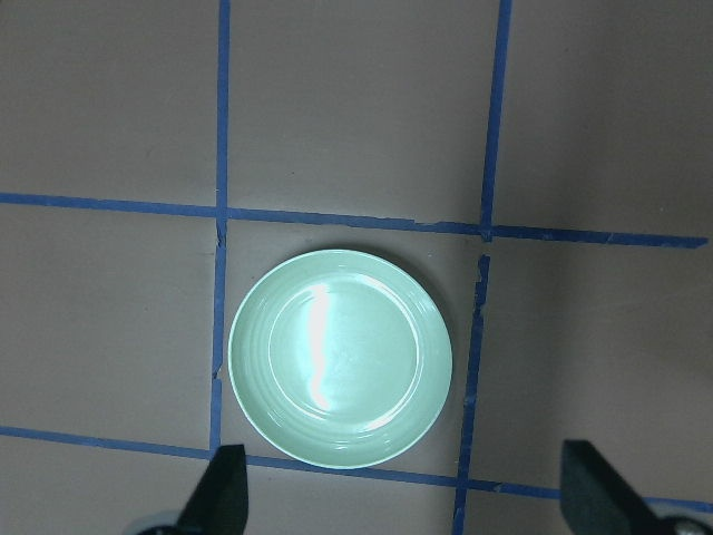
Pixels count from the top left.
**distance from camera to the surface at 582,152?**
about 0.45 m

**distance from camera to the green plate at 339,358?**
about 0.49 m

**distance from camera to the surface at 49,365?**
about 0.52 m

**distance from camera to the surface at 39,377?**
about 0.53 m

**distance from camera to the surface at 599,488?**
about 0.12 m

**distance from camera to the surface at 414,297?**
about 0.47 m

